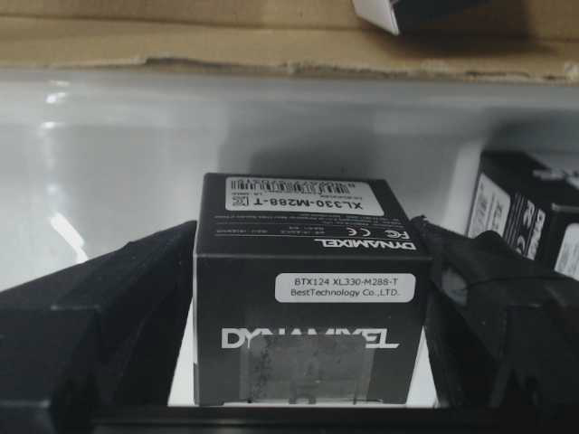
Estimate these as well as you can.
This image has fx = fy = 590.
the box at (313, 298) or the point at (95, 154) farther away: the point at (95, 154)
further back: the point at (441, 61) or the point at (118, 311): the point at (441, 61)
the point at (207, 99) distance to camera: 179 millimetres
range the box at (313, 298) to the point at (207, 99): 77 millimetres
